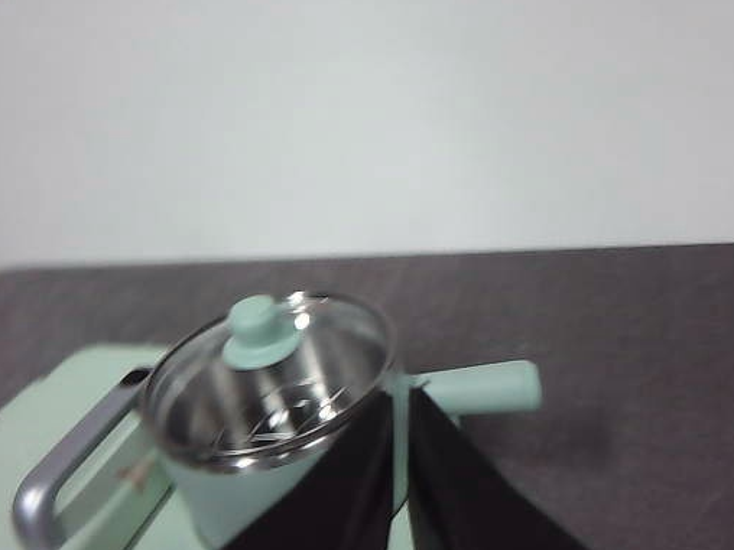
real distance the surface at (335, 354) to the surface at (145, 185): 0.55 meters
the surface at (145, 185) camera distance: 0.88 meters
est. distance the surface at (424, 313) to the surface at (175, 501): 0.33 meters
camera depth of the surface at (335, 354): 0.44 meters
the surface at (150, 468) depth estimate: 0.44 meters
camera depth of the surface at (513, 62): 0.66 meters
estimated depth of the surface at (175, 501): 0.44 meters
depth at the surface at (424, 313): 0.69 meters
